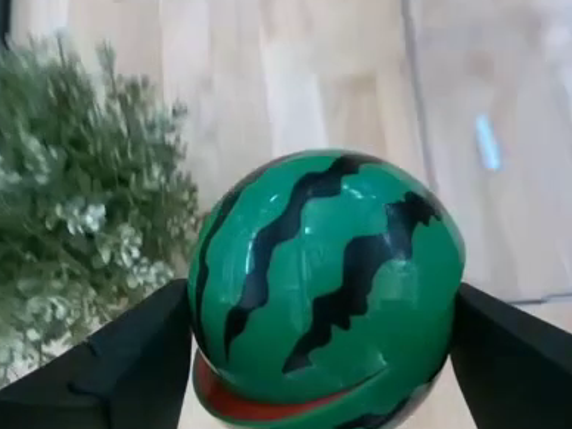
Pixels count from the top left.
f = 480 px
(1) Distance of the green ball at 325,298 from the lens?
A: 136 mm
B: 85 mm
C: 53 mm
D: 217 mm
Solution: B
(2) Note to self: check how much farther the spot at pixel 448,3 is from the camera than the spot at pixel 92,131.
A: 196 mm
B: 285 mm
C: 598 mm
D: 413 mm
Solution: A
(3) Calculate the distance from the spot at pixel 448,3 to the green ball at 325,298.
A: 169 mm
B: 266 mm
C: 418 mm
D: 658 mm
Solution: C
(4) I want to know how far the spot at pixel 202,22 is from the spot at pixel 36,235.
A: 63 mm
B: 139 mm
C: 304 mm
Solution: C
